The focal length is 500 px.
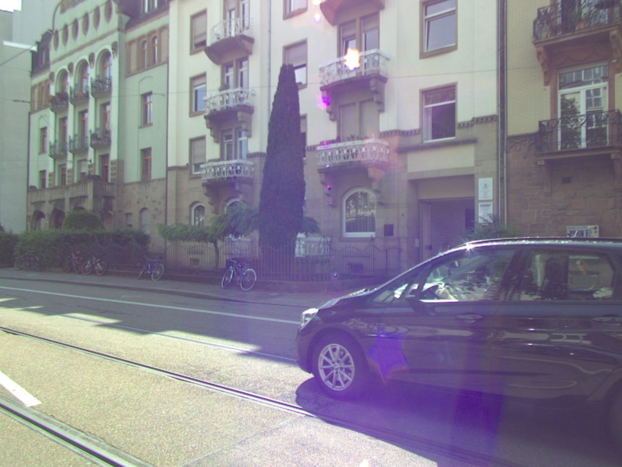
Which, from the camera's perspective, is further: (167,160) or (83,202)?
(83,202)

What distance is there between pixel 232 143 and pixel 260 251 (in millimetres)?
7569

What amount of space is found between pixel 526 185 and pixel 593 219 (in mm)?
2341

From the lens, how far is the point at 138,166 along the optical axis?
32000mm

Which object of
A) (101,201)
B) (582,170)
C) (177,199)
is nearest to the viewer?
(582,170)

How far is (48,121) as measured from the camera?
4045cm

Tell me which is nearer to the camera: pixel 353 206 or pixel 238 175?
pixel 353 206

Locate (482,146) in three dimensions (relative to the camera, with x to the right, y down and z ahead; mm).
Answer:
(6093, -3003, 17373)

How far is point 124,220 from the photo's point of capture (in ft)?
108

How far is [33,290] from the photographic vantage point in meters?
17.4

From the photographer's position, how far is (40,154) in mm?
41605

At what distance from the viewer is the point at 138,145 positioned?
3203cm

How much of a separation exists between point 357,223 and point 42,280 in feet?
43.6

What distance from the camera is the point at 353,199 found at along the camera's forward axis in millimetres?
21594

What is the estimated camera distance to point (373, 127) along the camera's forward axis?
2042cm

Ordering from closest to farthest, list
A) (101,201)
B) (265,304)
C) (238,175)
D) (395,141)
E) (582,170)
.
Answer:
(265,304), (582,170), (395,141), (238,175), (101,201)

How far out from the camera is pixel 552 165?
1609 cm

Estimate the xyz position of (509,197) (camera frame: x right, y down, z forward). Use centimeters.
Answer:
(689, -121, 1696)

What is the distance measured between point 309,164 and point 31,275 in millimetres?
14634

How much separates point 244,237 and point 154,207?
1255cm

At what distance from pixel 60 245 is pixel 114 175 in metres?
8.62

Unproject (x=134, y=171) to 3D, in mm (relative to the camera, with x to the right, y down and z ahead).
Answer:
(-11254, -3872, 32092)
